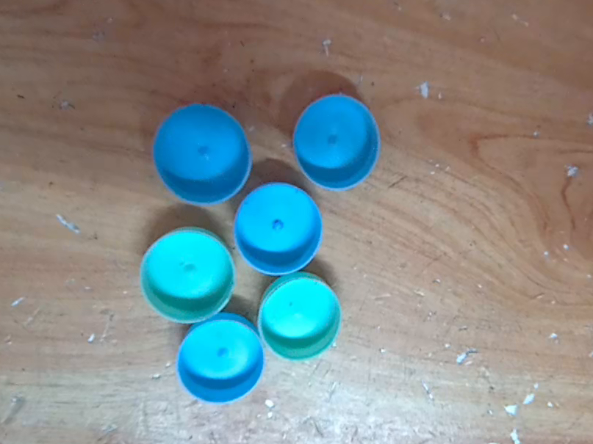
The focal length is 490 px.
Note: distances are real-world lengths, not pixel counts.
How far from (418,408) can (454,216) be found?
0.228 ft

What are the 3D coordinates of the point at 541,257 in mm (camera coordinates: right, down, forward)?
(93, 13, 174)

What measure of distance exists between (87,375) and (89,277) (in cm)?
2.9

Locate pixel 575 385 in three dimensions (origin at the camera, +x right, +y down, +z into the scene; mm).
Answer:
(116, 63, 187)

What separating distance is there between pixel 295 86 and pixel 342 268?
2.22 inches

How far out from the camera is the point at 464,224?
0.551ft

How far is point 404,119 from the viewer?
0.521ft

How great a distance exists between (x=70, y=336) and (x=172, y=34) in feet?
0.289

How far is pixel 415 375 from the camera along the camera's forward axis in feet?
0.578

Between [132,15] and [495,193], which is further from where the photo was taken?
[495,193]

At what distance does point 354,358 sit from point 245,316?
0.135ft

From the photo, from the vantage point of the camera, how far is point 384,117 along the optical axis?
15.8 centimetres

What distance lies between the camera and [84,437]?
0.540 ft

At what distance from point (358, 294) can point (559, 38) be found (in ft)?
0.352

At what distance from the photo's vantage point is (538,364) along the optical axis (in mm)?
182

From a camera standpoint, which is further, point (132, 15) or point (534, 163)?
point (534, 163)

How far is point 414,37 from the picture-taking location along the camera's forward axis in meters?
0.154

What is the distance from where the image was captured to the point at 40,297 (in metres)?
0.155

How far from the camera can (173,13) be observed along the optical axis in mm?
146

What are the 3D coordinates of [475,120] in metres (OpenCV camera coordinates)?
(0.061, -0.032, 0.162)
